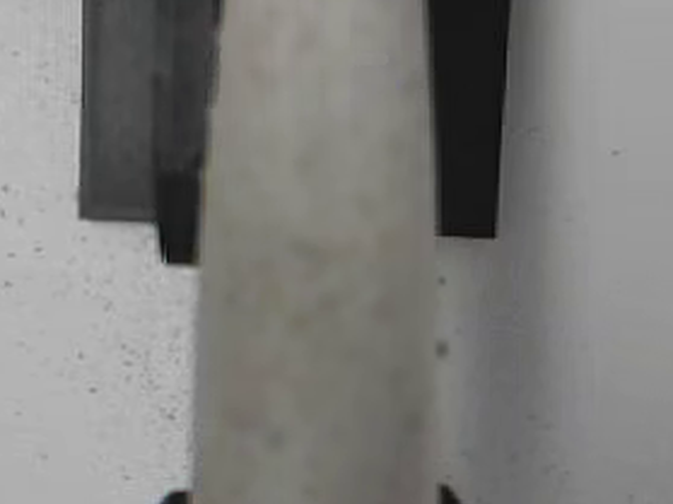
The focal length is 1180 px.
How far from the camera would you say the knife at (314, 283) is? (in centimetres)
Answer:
8.4
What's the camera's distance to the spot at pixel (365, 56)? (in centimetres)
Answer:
8.5
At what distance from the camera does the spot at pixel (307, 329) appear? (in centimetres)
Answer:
8.4
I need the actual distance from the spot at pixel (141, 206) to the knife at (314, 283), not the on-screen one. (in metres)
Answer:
0.145
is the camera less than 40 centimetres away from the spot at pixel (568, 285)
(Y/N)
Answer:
Y
